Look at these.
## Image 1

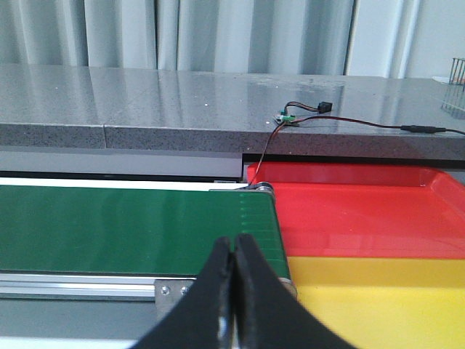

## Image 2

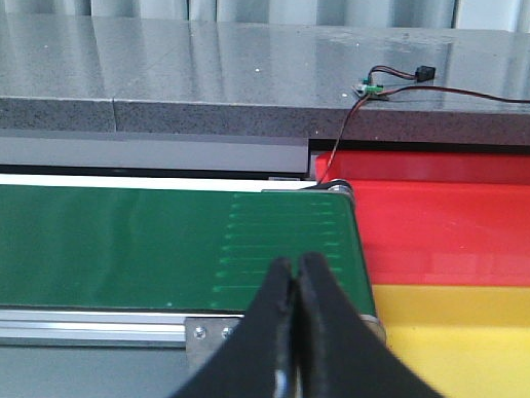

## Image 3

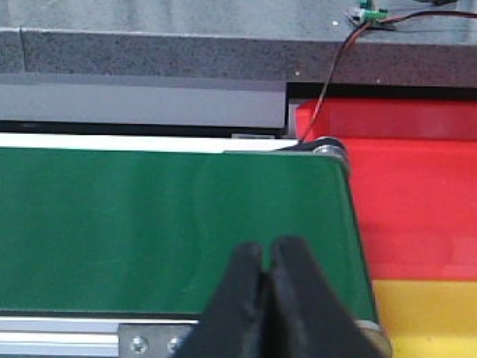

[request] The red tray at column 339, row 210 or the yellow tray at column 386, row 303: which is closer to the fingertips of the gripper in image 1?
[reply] yellow tray
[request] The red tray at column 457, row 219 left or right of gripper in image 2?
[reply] right
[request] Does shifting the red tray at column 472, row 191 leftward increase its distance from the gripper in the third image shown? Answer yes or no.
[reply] No.
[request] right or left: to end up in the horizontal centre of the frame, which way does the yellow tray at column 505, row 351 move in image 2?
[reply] left
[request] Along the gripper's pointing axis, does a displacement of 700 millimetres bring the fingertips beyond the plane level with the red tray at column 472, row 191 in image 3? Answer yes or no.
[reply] Yes.
